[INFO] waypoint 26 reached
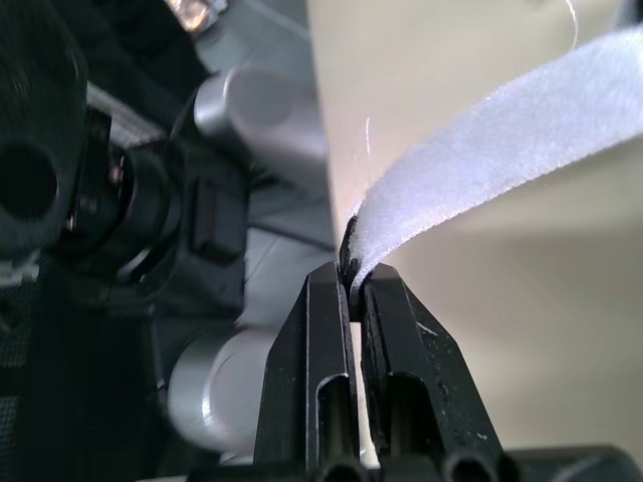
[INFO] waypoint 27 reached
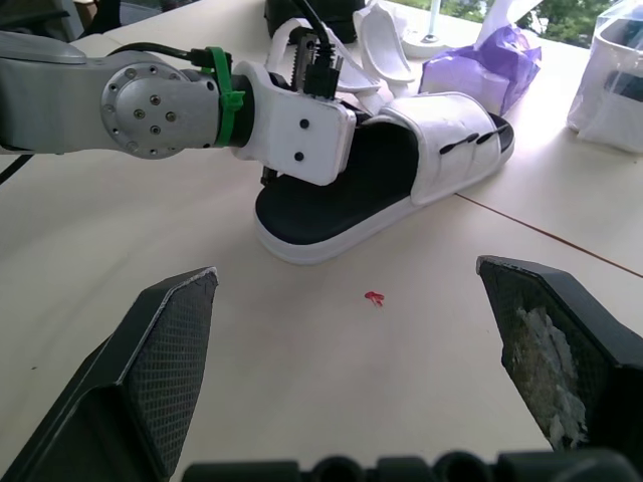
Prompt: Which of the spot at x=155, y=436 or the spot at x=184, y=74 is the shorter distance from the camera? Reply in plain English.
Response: It looks like the spot at x=155, y=436 is nearer.

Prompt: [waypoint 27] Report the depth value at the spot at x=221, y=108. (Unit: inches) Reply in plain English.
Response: Roughly 9.1 in from the viewpoint.

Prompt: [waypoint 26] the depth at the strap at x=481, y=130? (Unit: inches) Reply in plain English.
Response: Around 2.7 in.

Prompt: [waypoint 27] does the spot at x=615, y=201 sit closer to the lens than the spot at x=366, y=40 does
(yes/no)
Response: yes

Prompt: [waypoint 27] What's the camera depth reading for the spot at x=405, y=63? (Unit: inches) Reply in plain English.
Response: That's 18.0 in.

